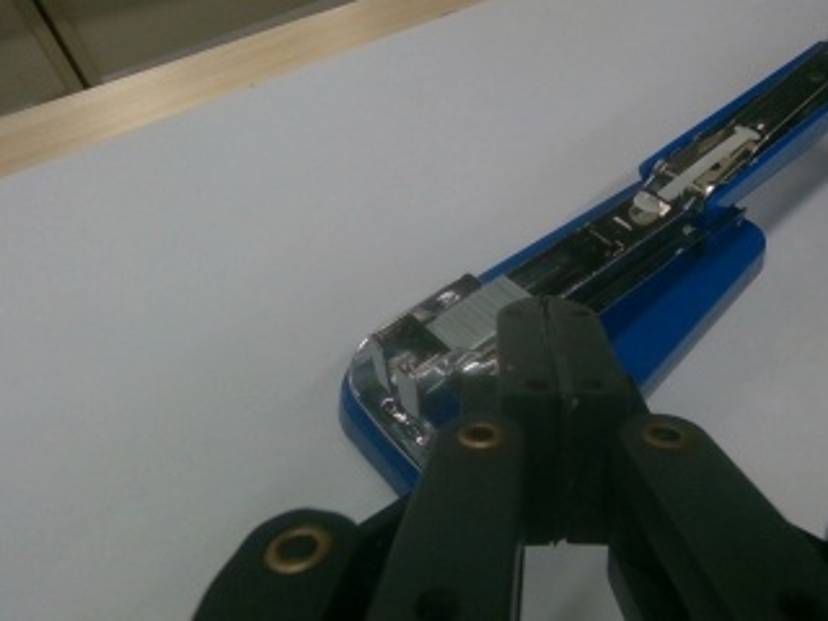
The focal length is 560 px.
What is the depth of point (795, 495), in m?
0.130
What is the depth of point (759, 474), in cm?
13.3
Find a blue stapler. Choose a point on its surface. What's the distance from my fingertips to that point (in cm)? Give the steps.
Where the fingertips would meet: at (537, 343), depth ≈ 11.2 cm
Blue stapler: at (655, 254), depth ≈ 15.0 cm
Ahead = object depth - fingertip depth = 15.0 - 11.2 = 3.8 cm
Right of the fingertips ≈ 3.5 cm
Down from the fingertips ≈ -2.1 cm
Total distance = √(ahead² + right² + down²) = √(3.8² + 3.5² + (-2.1)²) = 5.6 cm
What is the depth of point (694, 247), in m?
0.160
